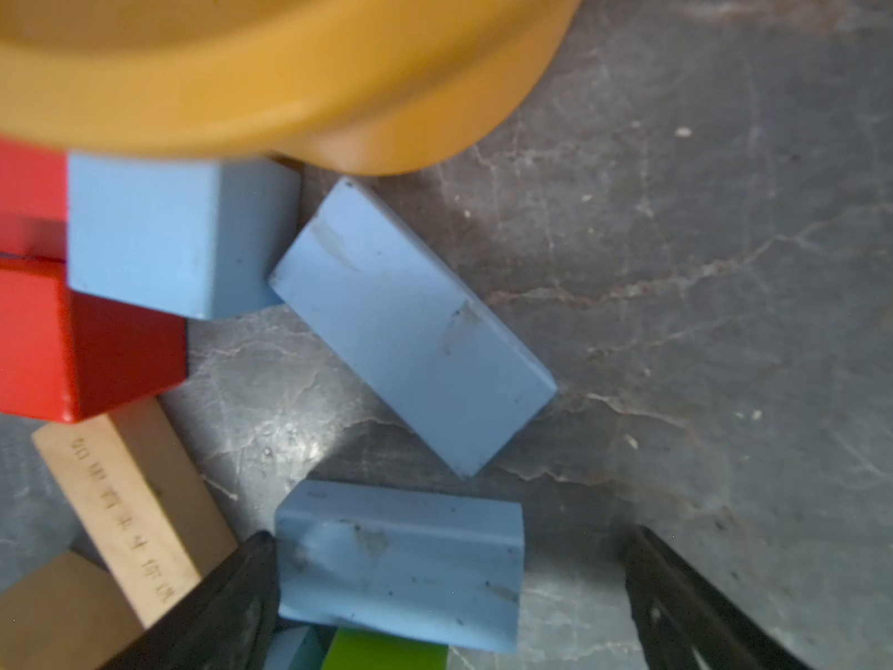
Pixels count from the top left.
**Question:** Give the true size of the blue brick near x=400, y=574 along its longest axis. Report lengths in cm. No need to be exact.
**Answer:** Approximately 6 cm.

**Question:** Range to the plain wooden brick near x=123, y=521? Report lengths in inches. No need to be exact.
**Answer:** It's roughly 4 in from the lens.

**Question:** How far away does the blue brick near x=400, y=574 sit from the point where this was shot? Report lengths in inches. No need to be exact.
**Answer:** 3 in.

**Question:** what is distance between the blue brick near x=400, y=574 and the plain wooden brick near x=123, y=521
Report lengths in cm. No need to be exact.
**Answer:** 7 cm

